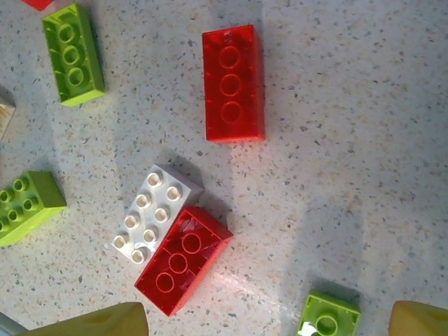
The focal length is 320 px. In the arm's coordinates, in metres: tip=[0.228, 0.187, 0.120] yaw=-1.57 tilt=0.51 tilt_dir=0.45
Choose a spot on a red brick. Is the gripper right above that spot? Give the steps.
Red brick: pixel (233, 84)
Going straight down, the gripper lands at: (308, 254)
Gap right in the picture ≈ -0.040 m
Gap up in the picture ≈ 0.102 m
Picture right, in the arm's axes = (cos(yaw), sin(yaw)) = (cos(-1.57), sin(-1.57)) = (0.001, -1.000)
Picture up, in the arm's axes = (-sin(yaw), cos(yaw)) = (1.000, 0.001)
Move = gap right * picture right + gap up * picture up = -0.040 * (0.001, -1.000) + 0.102 * (1.000, 0.001) = (0.102, 0.040) m
Goal = tip + move = (0.228, 0.187) + (0.102, 0.040) = (0.330, 0.227) m
Distance to move = sqrt(0.102^2 + 0.040^2) = 0.110 m
Lined up (within 0.02 m)? 0.110 >= 0.02, so no
